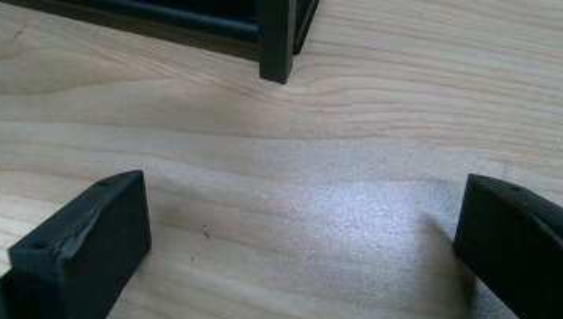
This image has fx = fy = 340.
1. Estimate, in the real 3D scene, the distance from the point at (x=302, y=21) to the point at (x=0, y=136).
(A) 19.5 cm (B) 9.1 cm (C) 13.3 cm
(C) 13.3 cm
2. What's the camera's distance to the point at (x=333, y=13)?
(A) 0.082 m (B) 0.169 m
(B) 0.169 m
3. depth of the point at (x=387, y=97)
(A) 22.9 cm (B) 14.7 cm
(B) 14.7 cm
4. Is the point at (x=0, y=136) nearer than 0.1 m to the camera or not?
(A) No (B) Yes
(A) No
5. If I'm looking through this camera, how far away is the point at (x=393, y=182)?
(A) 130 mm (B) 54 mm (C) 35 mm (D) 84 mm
(A) 130 mm
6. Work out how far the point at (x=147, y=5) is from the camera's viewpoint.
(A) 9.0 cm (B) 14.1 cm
(B) 14.1 cm
